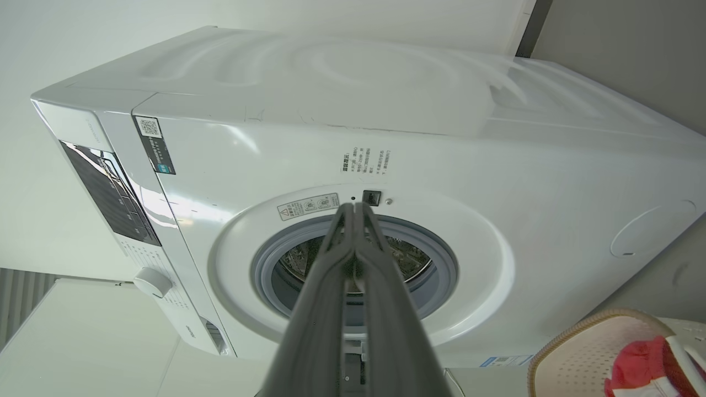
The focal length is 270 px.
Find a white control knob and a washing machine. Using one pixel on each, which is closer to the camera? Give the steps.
White control knob: at (150, 282), depth ≈ 42.4 cm
Washing machine: at (236, 130), depth ≈ 26.0 cm
Depths: 26.0 < 42.4
Closer: washing machine
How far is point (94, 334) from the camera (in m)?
1.16
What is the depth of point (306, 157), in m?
0.28
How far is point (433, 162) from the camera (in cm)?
28.3
